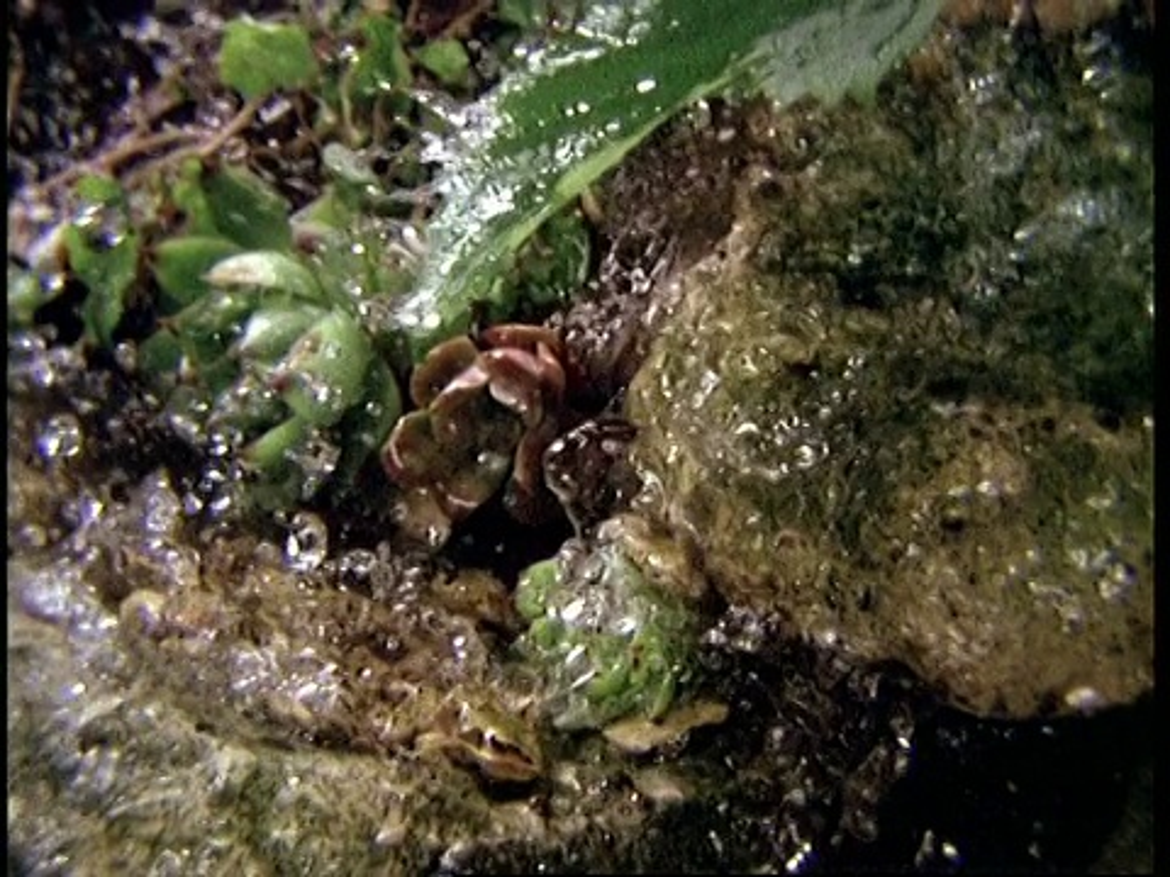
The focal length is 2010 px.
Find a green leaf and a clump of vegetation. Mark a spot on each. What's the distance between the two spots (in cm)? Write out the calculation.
Green leaf: at (103, 254), depth ≈ 56.0 cm
Clump of vegetation: at (605, 632), depth ≈ 44.1 cm
Difference across the image ≈ 16.8 cm
Depth difference = 56.0 - 44.1 = 11.9 cm
Distance = √(difference across the image² + depth difference²) = √(16.8² + 11.9²) = 20.6 cm
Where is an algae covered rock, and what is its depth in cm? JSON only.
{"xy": [934, 381], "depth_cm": 43.2}
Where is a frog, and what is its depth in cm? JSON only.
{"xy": [486, 739], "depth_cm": 43.6}
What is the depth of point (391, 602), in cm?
47.6
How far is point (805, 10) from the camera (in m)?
0.451
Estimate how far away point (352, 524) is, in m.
0.495
